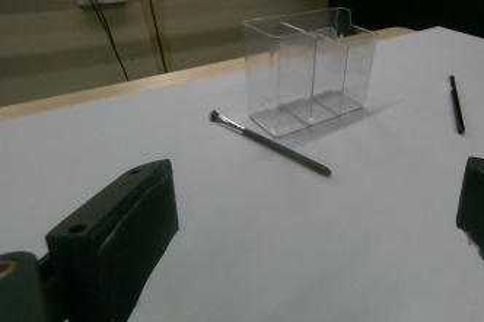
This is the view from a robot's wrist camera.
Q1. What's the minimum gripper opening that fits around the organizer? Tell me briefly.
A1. Around 5.2 inches across.

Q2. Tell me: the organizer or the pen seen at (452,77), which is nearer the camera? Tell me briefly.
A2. Looks like the organizer.

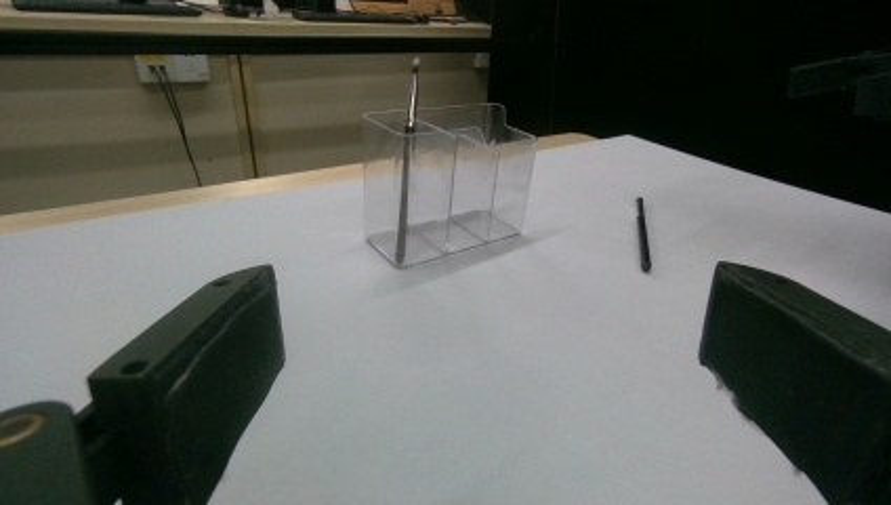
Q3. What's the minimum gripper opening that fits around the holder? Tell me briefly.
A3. Around 5.2 inches across.

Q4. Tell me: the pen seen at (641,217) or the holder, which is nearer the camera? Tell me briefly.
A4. Looks like the holder.

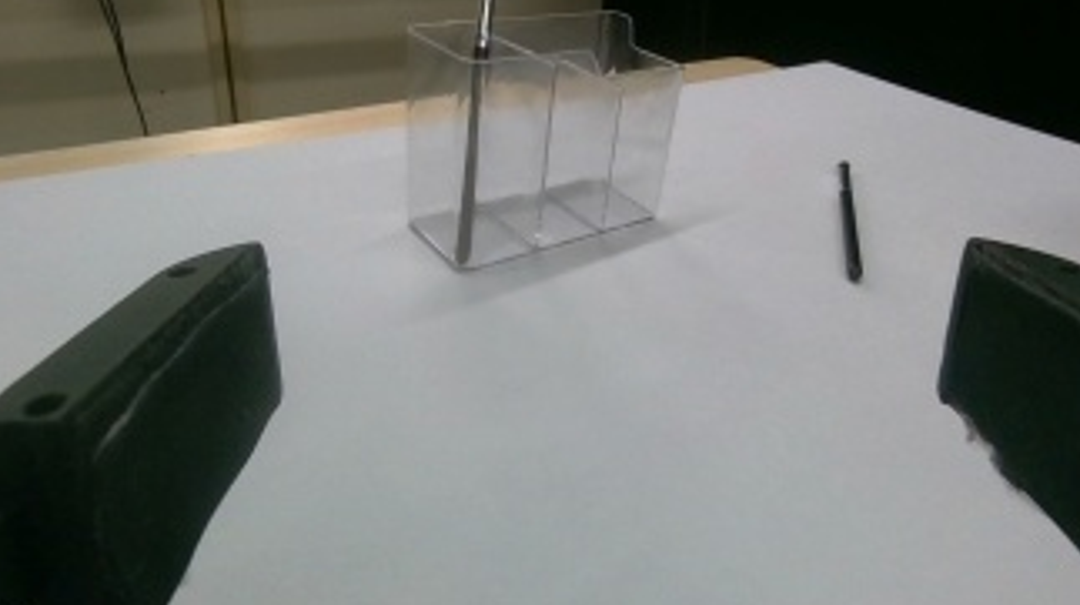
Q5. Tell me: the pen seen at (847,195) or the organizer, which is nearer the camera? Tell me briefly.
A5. Looks like the organizer.

